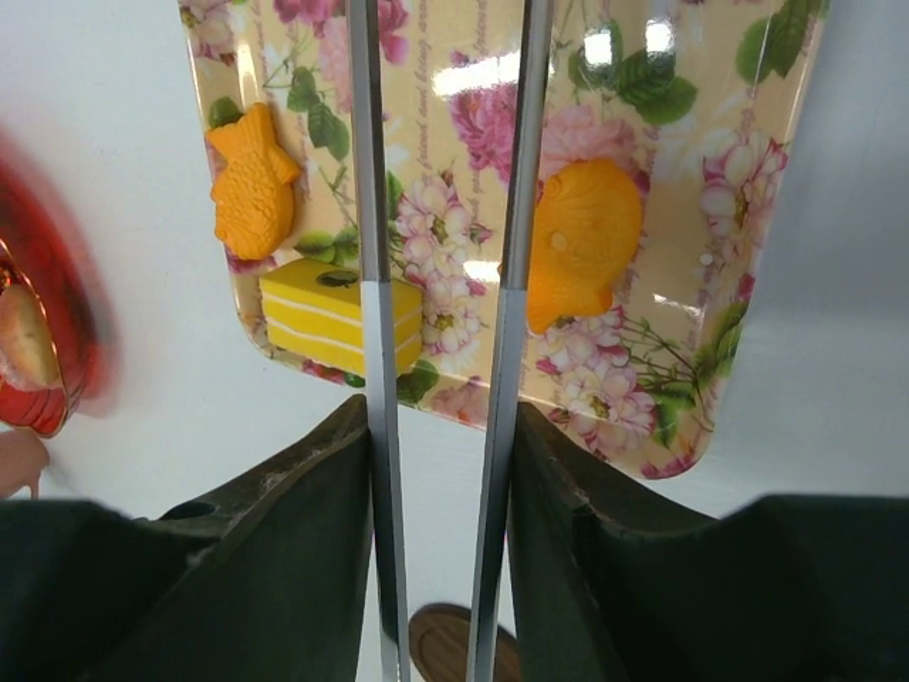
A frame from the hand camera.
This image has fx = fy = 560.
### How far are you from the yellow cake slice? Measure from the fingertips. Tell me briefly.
9.1 centimeters away.

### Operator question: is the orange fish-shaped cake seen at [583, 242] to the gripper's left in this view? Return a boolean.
False

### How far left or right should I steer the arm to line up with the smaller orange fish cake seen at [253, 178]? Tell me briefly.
Looks like 7.7 centimeters to the left.

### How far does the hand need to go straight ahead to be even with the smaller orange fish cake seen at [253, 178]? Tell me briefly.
Still 11.1 centimeters.

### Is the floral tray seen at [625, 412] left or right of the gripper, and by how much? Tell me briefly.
Close to 6.6 centimeters to the right.

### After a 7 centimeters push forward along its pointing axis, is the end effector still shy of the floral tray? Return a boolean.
False

